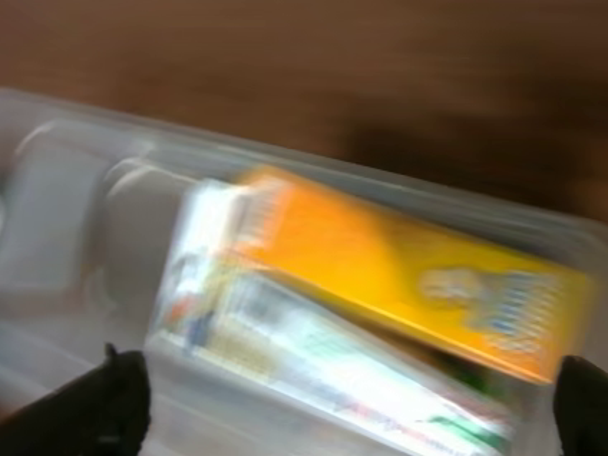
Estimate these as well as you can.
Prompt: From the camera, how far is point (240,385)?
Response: 28.8 cm

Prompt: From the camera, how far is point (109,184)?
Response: 34.0 cm

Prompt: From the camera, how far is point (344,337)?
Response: 18.3 cm

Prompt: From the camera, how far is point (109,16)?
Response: 35.6 cm

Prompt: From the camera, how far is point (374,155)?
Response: 27.0 cm

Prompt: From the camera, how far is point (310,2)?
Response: 29.5 cm

